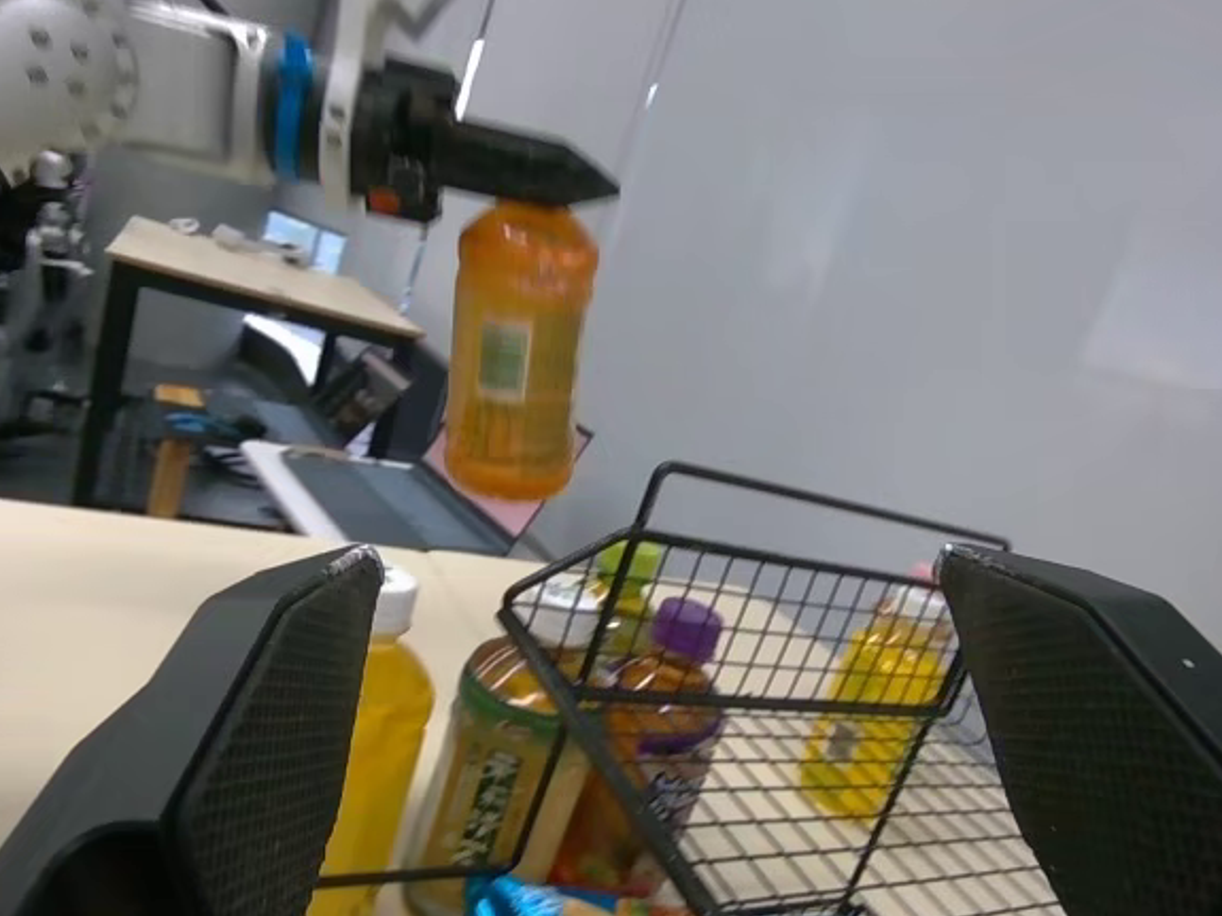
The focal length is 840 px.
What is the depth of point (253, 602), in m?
0.075
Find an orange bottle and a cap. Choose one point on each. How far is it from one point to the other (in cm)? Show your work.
Orange bottle: pixel (528, 258), depth: about 30.8 cm
Cap: pixel (689, 628), depth: about 35.9 cm
Offset across the image: about 15.9 cm
Depth offset = 35.9 - 30.8 = 5.1 cm
Straight-line distance = sqrt(offset across the image^2 + depth offset^2) = sqrt(15.9^2 + 5.1^2) = 16.7 cm
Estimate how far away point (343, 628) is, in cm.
8.9
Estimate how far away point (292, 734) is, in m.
0.074
